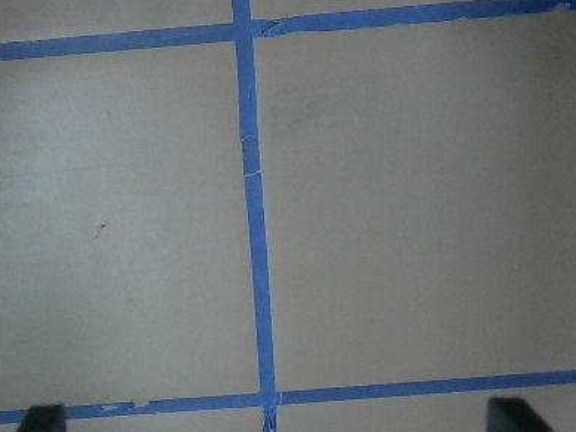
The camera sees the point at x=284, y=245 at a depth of 16.7 inches.
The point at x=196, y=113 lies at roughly 15.4 inches from the camera.
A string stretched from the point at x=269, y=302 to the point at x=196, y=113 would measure 5.0 inches.
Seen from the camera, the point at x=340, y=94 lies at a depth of 15.6 inches.
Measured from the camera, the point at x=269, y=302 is 17.2 inches away.
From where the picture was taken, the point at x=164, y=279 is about 16.8 inches away.
